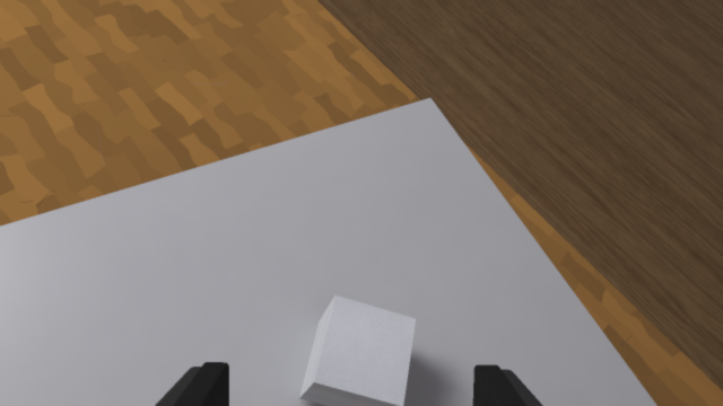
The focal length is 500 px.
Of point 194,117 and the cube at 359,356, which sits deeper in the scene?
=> point 194,117
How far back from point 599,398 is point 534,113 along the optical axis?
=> Around 1367 mm, I think.
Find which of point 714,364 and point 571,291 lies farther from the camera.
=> Point 714,364 is more distant.
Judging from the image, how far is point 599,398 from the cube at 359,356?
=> approx 128 mm
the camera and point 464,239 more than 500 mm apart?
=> No
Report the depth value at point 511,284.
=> It's about 250 mm away.
